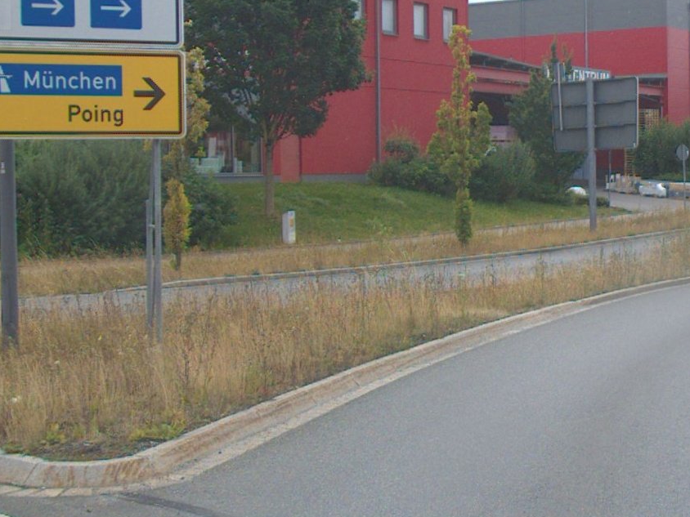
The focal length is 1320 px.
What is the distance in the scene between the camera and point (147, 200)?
32795mm

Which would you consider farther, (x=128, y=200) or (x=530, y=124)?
(x=530, y=124)

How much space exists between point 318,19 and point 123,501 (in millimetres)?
33498

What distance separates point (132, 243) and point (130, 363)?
23162mm

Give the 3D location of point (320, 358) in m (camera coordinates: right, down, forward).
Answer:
(-0.20, 0.85, 11.93)

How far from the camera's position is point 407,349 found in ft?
44.2

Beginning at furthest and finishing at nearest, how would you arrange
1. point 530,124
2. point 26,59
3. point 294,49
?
point 530,124, point 294,49, point 26,59

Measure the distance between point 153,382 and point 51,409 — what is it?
3.37ft

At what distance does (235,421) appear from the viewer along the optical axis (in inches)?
360

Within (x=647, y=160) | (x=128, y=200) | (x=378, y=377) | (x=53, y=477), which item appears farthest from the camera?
(x=647, y=160)

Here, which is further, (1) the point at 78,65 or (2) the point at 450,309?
(2) the point at 450,309

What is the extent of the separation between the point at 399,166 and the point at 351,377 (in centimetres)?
4052

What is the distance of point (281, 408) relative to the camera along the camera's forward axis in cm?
982

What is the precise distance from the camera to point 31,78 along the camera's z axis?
10.7 metres

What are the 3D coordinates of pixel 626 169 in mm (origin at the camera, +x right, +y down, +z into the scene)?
(16370, -4911, 75575)

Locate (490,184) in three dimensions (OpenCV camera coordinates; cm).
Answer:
(577, -279, 5200)

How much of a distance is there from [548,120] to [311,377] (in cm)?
4497

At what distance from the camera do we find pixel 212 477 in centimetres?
772

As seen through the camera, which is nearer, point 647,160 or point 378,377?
point 378,377

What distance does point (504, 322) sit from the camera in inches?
658

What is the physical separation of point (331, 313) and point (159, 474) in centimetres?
782

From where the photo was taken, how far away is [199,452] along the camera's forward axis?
8.23m

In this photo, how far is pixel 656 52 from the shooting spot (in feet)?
254
